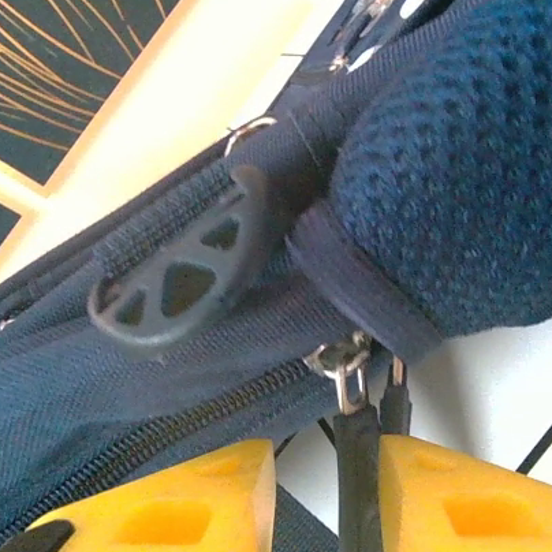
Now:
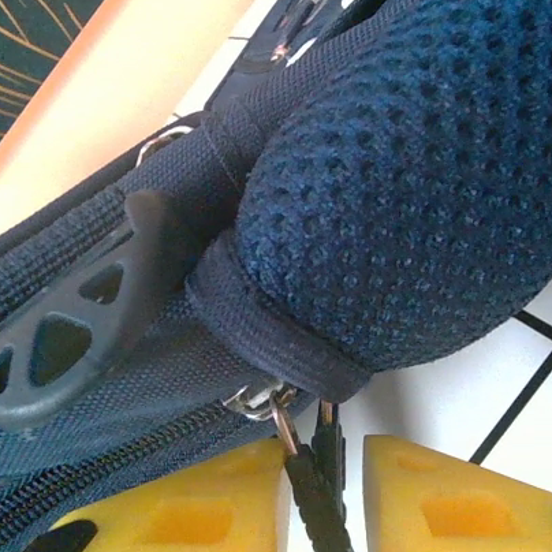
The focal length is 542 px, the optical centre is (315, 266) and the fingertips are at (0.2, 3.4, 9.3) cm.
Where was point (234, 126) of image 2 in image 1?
[319, 113]
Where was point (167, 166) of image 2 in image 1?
[258, 150]
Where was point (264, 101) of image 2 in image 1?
[346, 91]
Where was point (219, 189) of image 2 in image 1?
[307, 168]
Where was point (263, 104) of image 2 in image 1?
[344, 93]
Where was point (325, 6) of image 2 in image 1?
[382, 18]
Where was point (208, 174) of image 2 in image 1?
[295, 156]
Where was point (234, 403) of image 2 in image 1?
[313, 362]
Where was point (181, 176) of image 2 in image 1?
[271, 158]
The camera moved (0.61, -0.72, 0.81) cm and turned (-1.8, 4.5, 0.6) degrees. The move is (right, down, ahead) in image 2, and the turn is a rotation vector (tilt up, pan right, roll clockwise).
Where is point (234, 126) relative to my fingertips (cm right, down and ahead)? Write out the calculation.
Match in image 1: (319, 113)
Lens distortion: small
Without the rotation = (319, 113) rotated by (1.8, -4.5, -0.6) degrees = (274, 94)
Parallax in x = 274 − 234 = 40 px
Pixels from centre = 274 − 315 = -41 px
Depth = (focal length × move right − pixels from centre × move ahead) ÷ parallax = (542 × 0.61 − (-41) × 0.81) ÷ 40 = (330.62 − (-33.21)) ÷ 40 = 363.83 ÷ 40 = 9.1 cm
Right of the camera = (x − centre x) × depth ÷ focal length = (234 − 315) × 9.1 ÷ 542 = -1.4 cm
Down from the camera = (y − centre y) × depth ÷ focal length = (126 − 266) × 9.1 ÷ 542 = -2.4 cm
From the fingertips = (right, down, depth) − fingertips = (-1.4, -2.4, 9.1) − (0.2, 3.4, 9.3) = (-1.6, -5.8, -0.2) cm
Between the fingers? no
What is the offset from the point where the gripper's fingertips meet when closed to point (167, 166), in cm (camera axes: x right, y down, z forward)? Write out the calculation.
Match in image 1: (258, 150)
Lens distortion: small
Without the rotation = (258, 150) rotated by (1.8, -4.5, -0.6) degrees = (213, 131)
Parallax in x = 213 − 167 = 46 px
Pixels from centre = 213 − 315 = -102 px
Depth = (focal length × move right − pixels from centre × move ahead) ÷ parallax = (542 × 0.61 − (-102) × 0.81) ÷ 46 = (330.62 − (-82.62)) ÷ 46 = 413.24 ÷ 46 = 9.0 cm
Right of the camera = (x − centre x) × depth ÷ focal length = (167 − 315) × 9.0 ÷ 542 = -2.5 cm
Down from the camera = (y − centre y) × depth ÷ focal length = (166 − 266) × 9.0 ÷ 542 = -1.7 cm
From the fingertips = (right, down, depth) − fingertips = (-2.5, -1.7, 9.0) − (0.2, 3.4, 9.3) = (-2.7, -5.1, -0.3) cm
Between the fingers? no
